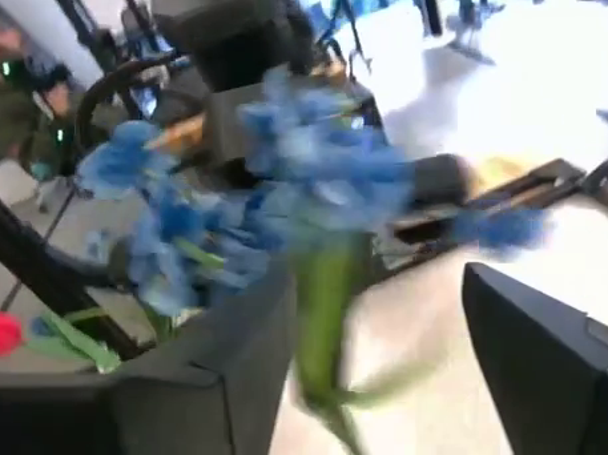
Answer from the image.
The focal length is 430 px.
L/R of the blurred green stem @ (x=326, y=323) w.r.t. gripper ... left
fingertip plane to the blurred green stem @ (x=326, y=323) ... 65 millimeters
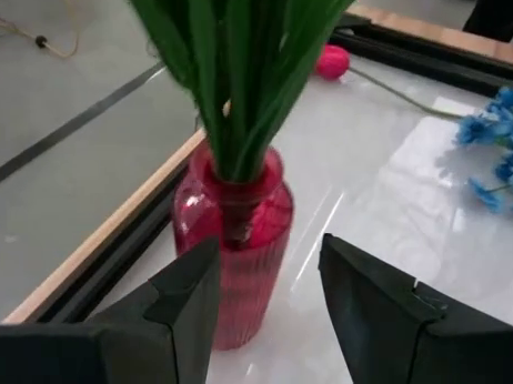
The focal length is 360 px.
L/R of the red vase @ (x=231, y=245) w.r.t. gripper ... left
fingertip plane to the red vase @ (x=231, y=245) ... 18 millimeters
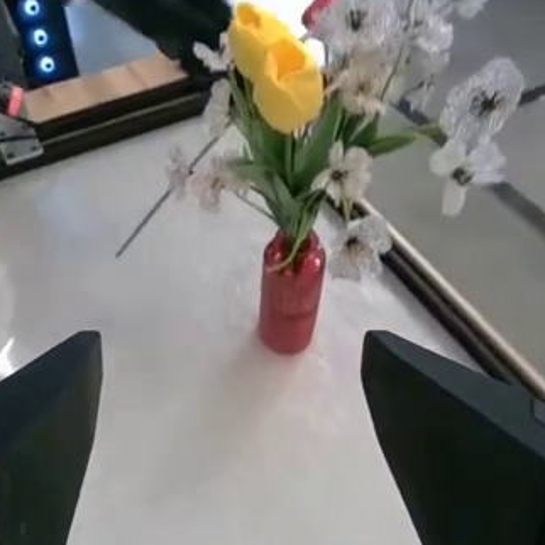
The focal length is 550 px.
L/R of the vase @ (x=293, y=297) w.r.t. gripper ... right
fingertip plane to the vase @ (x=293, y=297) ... 324 millimeters
